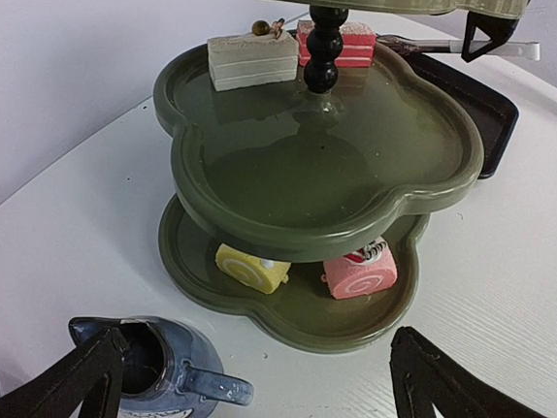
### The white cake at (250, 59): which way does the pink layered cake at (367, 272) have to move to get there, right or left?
Left

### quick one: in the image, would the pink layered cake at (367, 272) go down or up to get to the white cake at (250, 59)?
Up

